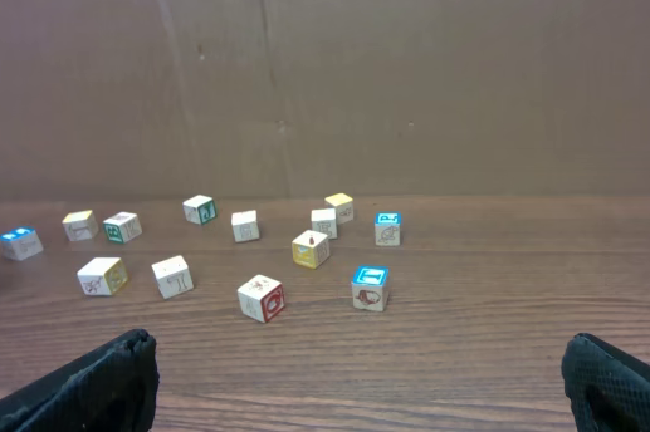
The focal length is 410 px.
side shift to align with the wooden cube seen at (260, 294) ... 10.2 centimeters to the left
TCP to the pale cube seen at (170, 270) along tool axis ... 28.3 centimeters
side offset from the gripper to the pale cube seen at (170, 270) ... 21.0 centimeters to the left
the wooden cube seen at (260, 294) depth along approach from the gripper tips ... 23.6 centimeters
